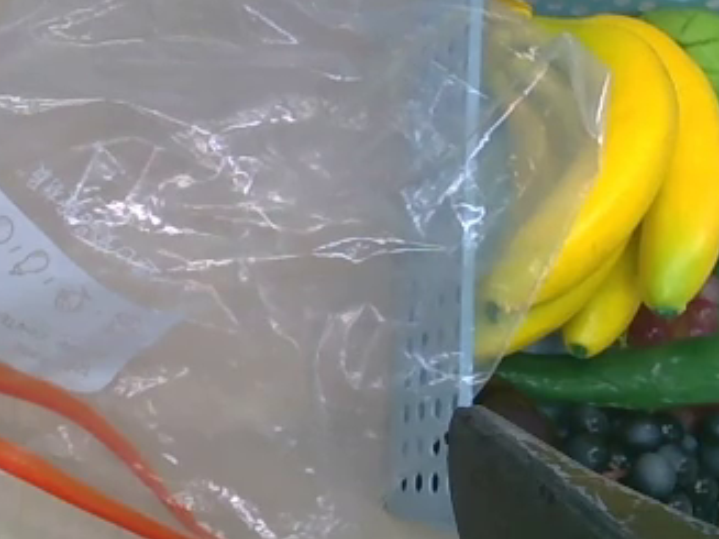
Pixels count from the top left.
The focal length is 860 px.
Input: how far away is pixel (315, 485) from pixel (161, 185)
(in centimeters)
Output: 16.2
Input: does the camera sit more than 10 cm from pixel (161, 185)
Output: yes
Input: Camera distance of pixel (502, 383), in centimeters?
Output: 39.8
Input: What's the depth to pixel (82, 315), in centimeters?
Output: 27.1
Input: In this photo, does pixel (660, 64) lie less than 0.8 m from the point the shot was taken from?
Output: yes
